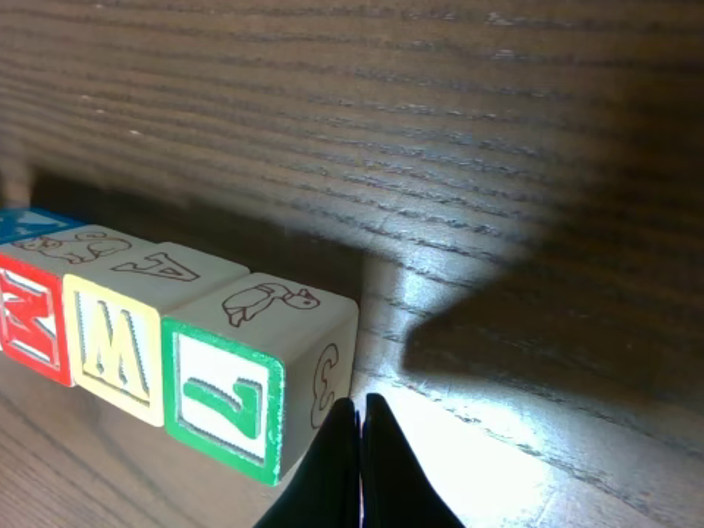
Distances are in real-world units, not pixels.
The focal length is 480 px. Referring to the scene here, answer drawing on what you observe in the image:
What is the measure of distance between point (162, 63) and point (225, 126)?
0.078 feet

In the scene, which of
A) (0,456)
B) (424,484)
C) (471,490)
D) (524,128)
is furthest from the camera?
(0,456)

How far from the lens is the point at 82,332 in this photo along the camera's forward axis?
0.106 metres

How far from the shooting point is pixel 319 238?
10.9 centimetres

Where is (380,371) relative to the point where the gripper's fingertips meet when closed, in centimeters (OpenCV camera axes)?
(0.7, -0.9, 1.6)

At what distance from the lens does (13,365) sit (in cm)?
18.9

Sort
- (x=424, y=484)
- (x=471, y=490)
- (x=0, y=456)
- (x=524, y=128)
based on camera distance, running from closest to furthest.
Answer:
(x=424, y=484) → (x=524, y=128) → (x=471, y=490) → (x=0, y=456)

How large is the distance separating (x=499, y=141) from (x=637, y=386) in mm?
51

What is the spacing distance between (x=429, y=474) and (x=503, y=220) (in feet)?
0.208

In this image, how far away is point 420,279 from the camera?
10.0 cm

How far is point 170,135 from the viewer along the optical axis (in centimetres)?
12.0

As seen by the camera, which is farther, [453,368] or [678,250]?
[453,368]

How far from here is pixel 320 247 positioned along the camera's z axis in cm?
10.9

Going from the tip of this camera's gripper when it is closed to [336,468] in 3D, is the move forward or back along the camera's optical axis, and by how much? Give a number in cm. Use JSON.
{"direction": "back", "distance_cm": 2.9}

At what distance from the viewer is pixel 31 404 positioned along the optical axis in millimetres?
191

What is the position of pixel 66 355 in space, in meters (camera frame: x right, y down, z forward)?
(-0.067, 0.021, 0.110)

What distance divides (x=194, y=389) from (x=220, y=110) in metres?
0.063

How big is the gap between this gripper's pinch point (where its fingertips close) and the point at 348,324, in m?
0.023

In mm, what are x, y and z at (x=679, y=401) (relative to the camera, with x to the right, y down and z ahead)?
(58, 24, 84)

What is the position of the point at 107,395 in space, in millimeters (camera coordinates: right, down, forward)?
(-55, 30, 107)

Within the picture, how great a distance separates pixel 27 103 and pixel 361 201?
0.113 m

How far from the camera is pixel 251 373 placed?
0.086m

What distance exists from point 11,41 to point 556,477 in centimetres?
18.5

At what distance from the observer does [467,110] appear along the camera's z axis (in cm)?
8.7

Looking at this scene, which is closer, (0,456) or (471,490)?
(471,490)

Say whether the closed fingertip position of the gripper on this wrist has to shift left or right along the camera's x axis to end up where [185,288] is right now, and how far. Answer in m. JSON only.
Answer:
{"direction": "left", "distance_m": 0.036}
